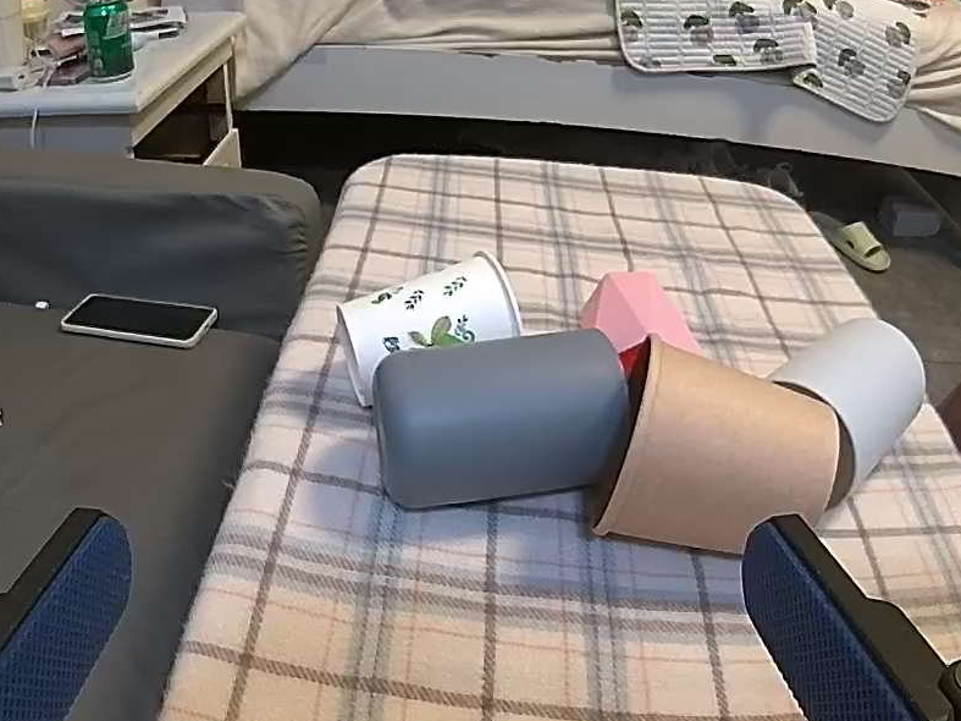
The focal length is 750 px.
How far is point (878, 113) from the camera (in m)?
1.316
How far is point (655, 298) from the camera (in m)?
0.389
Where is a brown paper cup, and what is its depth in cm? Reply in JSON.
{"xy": [722, 452], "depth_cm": 26.9}
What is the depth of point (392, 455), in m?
0.299
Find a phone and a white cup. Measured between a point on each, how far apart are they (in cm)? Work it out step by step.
Phone: at (98, 314), depth ≈ 75.8 cm
White cup: at (458, 303), depth ≈ 36.1 cm
Offset in the image plane ≈ 37.4 cm
Depth offset = 75.8 - 36.1 = 39.7 cm
Total distance = √(offset in the image plane² + depth offset²) = √(37.4² + 39.7²) = 54.5 cm
